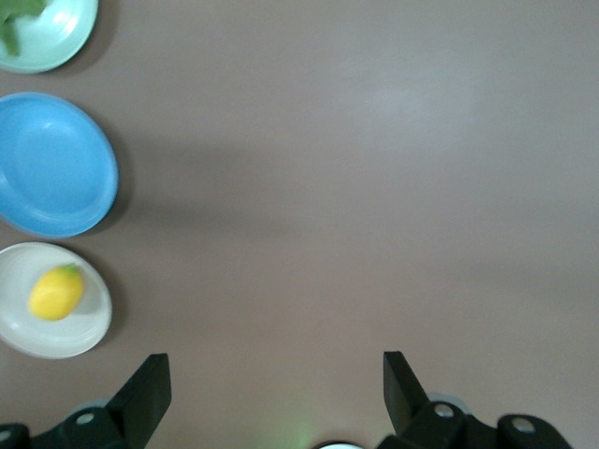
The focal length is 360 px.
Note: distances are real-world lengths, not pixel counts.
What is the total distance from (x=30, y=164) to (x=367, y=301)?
0.54m

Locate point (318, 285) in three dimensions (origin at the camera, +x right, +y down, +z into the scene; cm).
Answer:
(2.7, 9.4, 57.3)

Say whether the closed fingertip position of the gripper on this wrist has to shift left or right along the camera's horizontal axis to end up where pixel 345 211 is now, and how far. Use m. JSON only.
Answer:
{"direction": "right", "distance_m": 0.076}

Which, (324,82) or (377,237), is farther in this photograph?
(377,237)

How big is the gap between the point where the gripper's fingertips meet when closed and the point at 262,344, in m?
0.47

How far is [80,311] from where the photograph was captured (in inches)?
22.47

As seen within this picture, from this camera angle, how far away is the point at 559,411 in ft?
2.12

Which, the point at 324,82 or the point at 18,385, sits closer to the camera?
the point at 324,82

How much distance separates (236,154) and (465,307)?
43.4 centimetres

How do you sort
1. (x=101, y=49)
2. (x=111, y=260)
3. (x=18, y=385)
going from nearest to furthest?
(x=101, y=49) → (x=111, y=260) → (x=18, y=385)

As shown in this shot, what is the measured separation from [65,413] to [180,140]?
0.55 m

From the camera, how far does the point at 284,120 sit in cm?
50.0

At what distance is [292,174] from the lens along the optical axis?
52.2cm

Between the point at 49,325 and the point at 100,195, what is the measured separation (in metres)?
0.25

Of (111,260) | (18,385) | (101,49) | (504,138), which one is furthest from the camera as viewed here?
(18,385)

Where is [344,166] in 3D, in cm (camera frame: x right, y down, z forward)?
(6.1, -8.4, 51.8)

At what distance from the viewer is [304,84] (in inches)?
19.16

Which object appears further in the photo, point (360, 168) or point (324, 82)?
point (360, 168)

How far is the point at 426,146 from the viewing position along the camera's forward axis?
510mm

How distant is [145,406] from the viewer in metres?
0.12

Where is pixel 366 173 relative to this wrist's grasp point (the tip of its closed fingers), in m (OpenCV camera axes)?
(0.104, -0.135, 0.357)

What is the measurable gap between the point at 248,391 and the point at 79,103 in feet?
1.72

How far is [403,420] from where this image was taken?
0.12 meters

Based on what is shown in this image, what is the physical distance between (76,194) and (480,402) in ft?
2.47

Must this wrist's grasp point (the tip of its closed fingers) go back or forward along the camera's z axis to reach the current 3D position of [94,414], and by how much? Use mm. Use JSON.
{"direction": "back", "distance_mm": 59}

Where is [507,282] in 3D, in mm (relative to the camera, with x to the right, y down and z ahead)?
(328, 91, 573)

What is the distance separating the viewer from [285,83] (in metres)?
0.49
